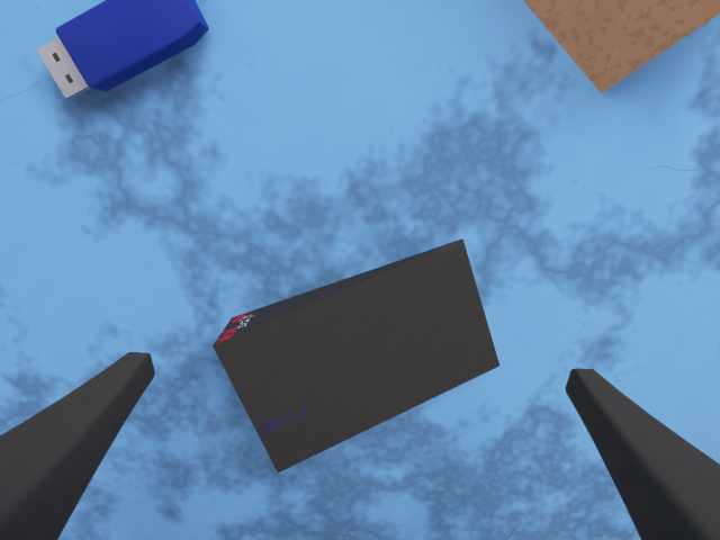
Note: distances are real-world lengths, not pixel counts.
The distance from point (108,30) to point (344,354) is 117 mm.
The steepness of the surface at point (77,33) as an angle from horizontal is 0 degrees.
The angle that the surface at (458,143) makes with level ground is 0 degrees.
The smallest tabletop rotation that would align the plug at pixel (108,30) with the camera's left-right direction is 24 degrees.
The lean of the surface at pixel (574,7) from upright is 47 degrees.
